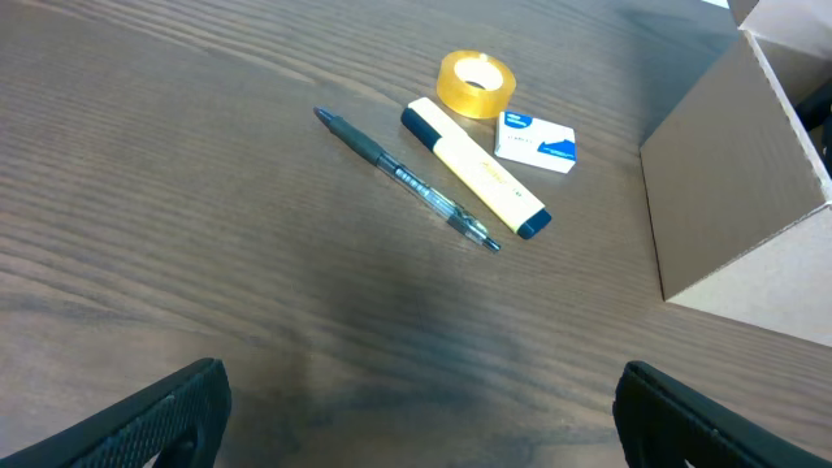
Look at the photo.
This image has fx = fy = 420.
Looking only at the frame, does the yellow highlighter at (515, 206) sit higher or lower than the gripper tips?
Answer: higher
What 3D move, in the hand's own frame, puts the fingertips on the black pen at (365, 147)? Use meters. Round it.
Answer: 0.03 left, 0.01 up, 0.18 forward
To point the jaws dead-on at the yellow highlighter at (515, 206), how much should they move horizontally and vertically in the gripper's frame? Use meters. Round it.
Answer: 0.06 right, 0.02 down
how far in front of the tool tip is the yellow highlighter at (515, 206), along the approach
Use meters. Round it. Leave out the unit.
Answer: 0.16
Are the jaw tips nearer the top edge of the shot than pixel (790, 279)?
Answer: no
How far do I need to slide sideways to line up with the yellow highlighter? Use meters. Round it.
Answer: 0.06 right
